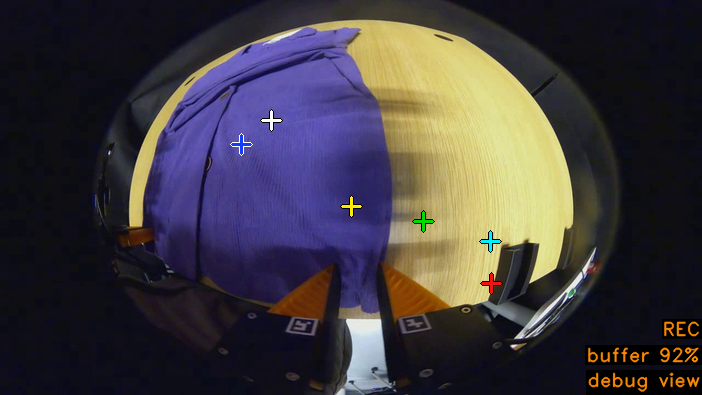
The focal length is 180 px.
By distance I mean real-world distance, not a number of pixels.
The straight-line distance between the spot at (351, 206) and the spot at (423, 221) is 2.3 in.
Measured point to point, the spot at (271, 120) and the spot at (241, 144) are 1.6 in apart.
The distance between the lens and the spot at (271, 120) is 5.5 in.
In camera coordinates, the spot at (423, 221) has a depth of 5.1 in.
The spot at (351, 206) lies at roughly 5.1 in from the camera.
